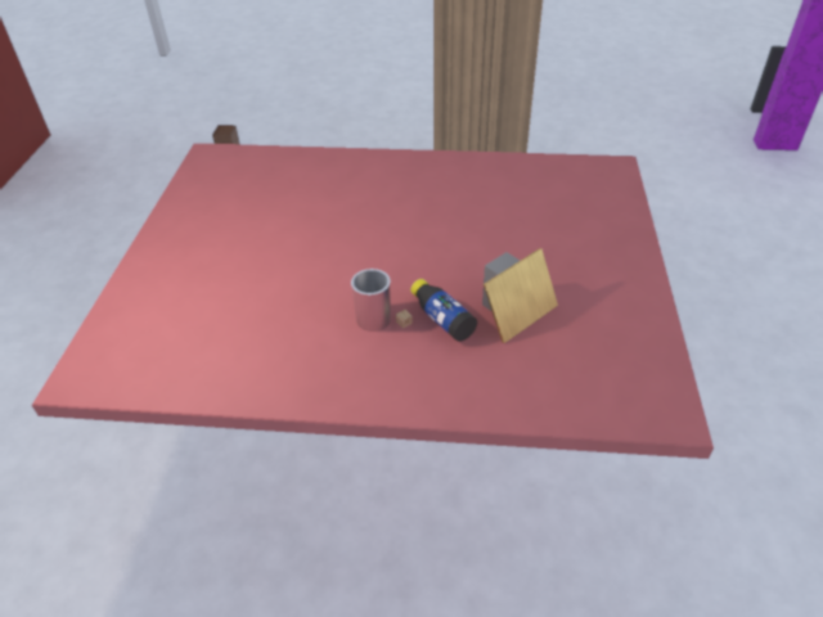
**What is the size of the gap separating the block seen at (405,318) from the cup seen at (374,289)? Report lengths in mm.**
8

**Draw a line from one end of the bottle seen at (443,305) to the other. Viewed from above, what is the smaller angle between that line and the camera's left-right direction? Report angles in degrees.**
54

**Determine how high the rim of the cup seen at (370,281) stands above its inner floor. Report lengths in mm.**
73

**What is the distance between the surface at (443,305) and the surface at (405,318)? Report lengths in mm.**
64

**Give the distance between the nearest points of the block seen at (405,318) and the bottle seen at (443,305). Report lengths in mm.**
23

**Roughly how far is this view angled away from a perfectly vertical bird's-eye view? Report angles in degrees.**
46

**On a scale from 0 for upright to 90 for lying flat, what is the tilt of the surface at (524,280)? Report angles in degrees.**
28

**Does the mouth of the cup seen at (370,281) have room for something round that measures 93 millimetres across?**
nope

